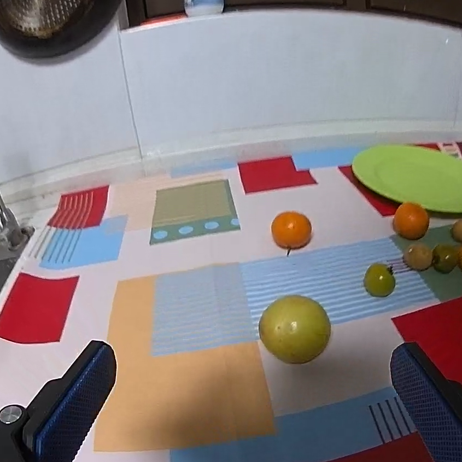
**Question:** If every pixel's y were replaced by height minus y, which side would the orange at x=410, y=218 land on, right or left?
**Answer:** right

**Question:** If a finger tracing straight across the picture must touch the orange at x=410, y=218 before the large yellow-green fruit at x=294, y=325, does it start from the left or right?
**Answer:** right

